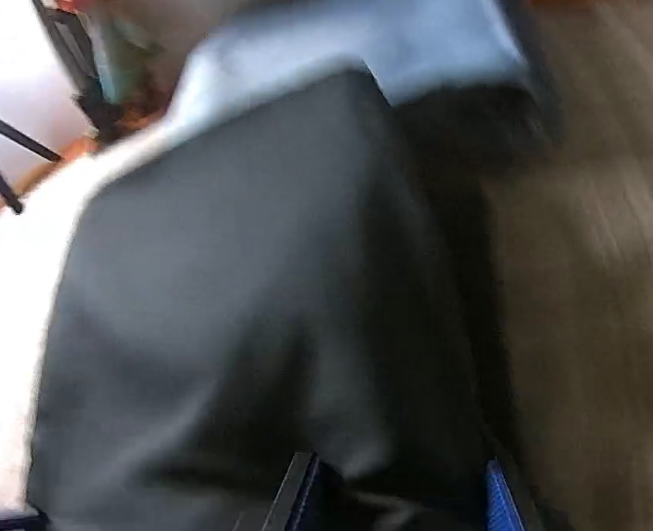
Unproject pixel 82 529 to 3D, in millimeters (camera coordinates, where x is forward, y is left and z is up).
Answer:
(178, 118, -114)

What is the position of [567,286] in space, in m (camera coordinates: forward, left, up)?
(0.178, -0.096, -0.006)

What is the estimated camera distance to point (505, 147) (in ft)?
0.733

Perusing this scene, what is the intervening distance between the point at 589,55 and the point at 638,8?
102 millimetres

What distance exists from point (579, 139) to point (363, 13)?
0.605 feet

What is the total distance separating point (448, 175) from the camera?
235 millimetres

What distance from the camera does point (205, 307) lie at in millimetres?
176

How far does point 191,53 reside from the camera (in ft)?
1.548

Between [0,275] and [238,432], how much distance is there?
15.87 inches

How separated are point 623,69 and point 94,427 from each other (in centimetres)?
36.2

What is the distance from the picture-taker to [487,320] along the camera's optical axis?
0.184 m

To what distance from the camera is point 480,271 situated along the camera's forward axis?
0.198 meters

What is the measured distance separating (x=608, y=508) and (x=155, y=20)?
1.764 ft

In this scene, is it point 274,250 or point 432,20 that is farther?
point 432,20

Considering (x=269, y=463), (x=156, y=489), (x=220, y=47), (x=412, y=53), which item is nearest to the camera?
(x=269, y=463)

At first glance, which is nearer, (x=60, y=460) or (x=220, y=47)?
(x=60, y=460)

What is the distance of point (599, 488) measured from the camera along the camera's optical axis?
0.129m

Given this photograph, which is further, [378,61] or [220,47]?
[220,47]

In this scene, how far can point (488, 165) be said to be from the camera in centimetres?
23.2

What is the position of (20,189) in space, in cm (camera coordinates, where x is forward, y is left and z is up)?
(55.0, 41.1, 11.6)

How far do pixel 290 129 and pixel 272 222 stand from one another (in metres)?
0.055

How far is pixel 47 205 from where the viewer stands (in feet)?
1.473

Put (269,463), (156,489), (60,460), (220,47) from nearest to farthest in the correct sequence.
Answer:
(269,463) < (156,489) < (60,460) < (220,47)
